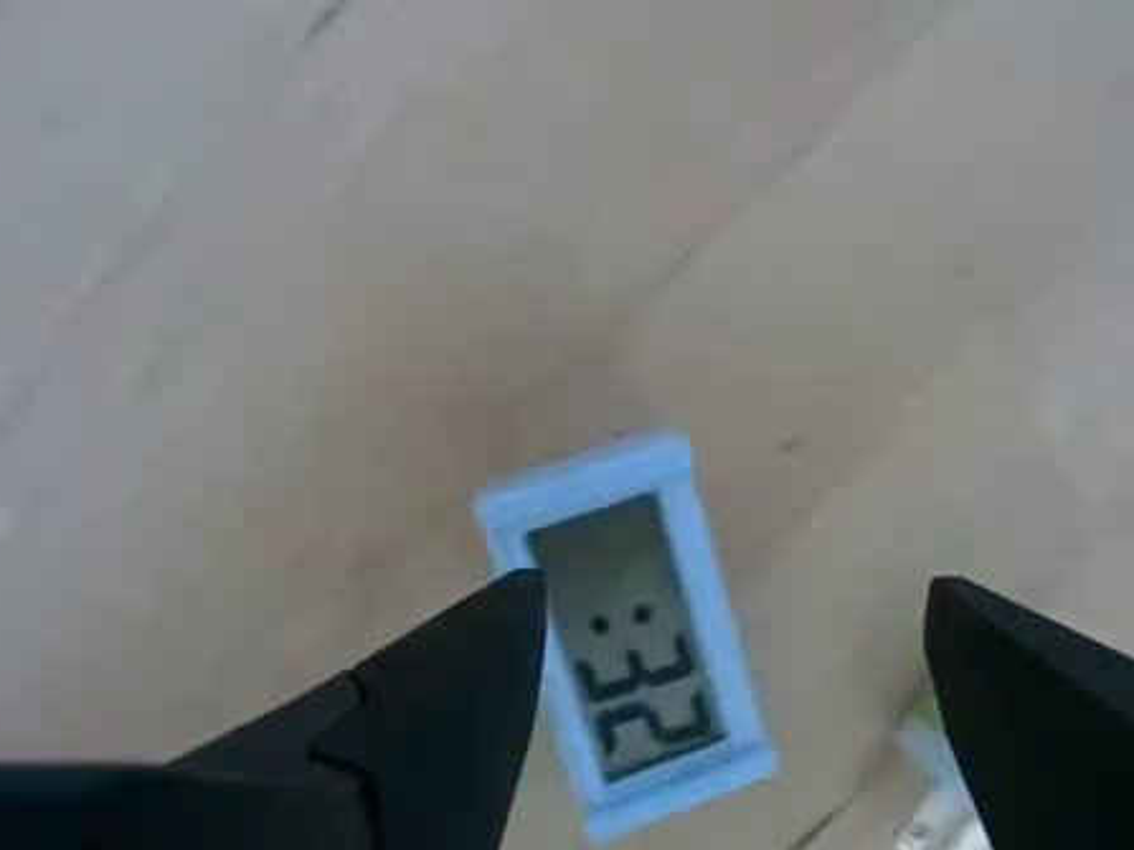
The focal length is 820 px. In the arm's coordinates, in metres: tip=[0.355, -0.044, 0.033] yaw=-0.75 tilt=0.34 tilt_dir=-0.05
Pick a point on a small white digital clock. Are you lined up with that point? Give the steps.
Small white digital clock: pixel (594, 518)
Going straight down, the gripper lands at: (669, 556)
Gap right in the picture ≈ -0.012 m
Gap up in the picture ≈ 0.007 m
Picture right, in the arm's axes = (cos(yaw), sin(yaw)) = (cos(-0.75), sin(-0.75)) = (0.732, -0.682)
Picture up, in the arm's axes = (-sin(yaw), cos(yaw)) = (0.682, 0.732)
Move = gap right * picture right + gap up * picture up = -0.012 * (0.732, -0.682) + 0.007 * (0.682, 0.732) = (-0.004, 0.013) m
Goal = tip + move = (0.355, -0.044) + (-0.004, 0.013) = (0.351, -0.031) m
Distance to move = sqrt((-0.004)^2 + 0.013^2) = 0.014 m
Lined up (within 0.02 m)? 0.014 < 0.02, so yes
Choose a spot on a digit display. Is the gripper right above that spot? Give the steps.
Digit display: pixel (617, 607)
Going straight down, the gripper lands at: (669, 556)
Gap right in the picture ≈ -0.008 m
Gap up in the picture ≈ -0.009 m
Picture right, in the arm's axes = (cos(yaw), sin(yaw)) = (cos(-0.75), sin(-0.75)) = (0.732, -0.682)
Picture up, in the arm's axes = (-sin(yaw), cos(yaw)) = (0.682, 0.732)
Move = gap right * picture right + gap up * picture up = -0.008 * (0.732, -0.682) + (-0.009) * (0.682, 0.732) = (-0.012, -0.001) m
Goal = tip + move = (0.355, -0.044) + (-0.012, -0.001) = (0.343, -0.045) m
Distance to move = sqrt((-0.012)^2 + (-0.001)^2) = 0.012 m
Lined up (within 0.02 m)? 0.012 < 0.02, so yes
